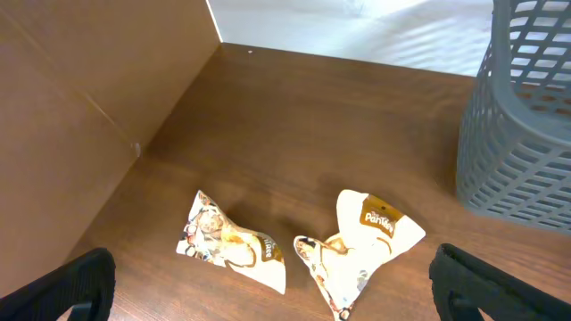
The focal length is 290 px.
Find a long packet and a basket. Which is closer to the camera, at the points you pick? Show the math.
Long packet: at (230, 246), depth ≈ 48.6 cm
Basket: at (514, 148), depth ≈ 31.4 cm
Comparison: 31.4 < 48.6
Answer: basket
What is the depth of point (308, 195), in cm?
56.6
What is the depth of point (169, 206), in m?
0.599
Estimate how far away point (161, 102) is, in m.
0.706
